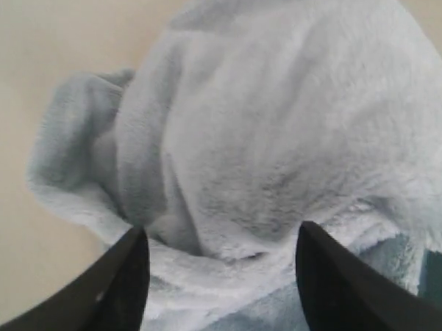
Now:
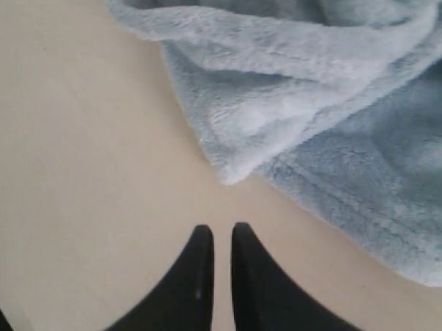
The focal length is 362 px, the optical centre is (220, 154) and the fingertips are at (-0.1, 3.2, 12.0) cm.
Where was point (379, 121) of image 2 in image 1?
[283, 309]
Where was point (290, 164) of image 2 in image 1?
out of view
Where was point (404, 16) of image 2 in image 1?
[256, 251]
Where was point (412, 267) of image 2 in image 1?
out of view
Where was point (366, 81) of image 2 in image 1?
[238, 297]
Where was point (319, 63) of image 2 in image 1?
[184, 285]
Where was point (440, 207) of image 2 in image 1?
out of view
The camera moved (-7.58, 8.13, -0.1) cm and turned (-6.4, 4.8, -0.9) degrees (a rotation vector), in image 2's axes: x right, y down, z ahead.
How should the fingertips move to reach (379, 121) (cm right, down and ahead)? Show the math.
Match in image 1: (283, 309)
Lens distortion: small
With the camera's turn undone = (283, 309) rotated by (6.4, -4.8, 0.9) degrees = (248, 262)
Shift in y = 262 - 121 = 141 px
Pixels from centre = 262 - 154 = 108 px
Depth = (focal length * move down - pixels from centre * move ahead) / shift = (362 * 8.13 - 108 * (-0.1)) / 141 = (2943.06 - (-10.8)) / 141 = 2953.86 / 141 = 20.9 cm
Right of the camera = (x - centre x) * depth / focal length = (379 - 220) * 20.9 / 362 = 9.2 cm
Down from the camera = (y - centre y) * depth / focal length = (121 - 154) * 20.9 / 362 = -1.9 cm
Offset = (right, down, depth) - fingertips = (9.2, -1.9, 20.9) - (-0.1, 3.2, 12.0) = (9.3, -5.1, 8.9) cm
Would the fingertips close on that exact spot? no
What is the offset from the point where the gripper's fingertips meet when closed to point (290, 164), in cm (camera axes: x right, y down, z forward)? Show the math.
Match in image 1: out of view, so can't triangulate
Depth: about 22.7 cm
Right of the camera = (x - centre x) * depth / focal length = (290 - 220) * 22.7 / 362 = 4.4 cm
Down from the camera = (y - centre y) * depth / focal length = (164 - 154) * 22.7 / 362 = 0.6 cm
Offset = (right, down, depth) - fingertips = (4.4, 0.6, 22.7) - (-0.1, 3.2, 12.0) = (4.5, -2.6, 10.7) cm
Would the fingertips close on that exact spot? no
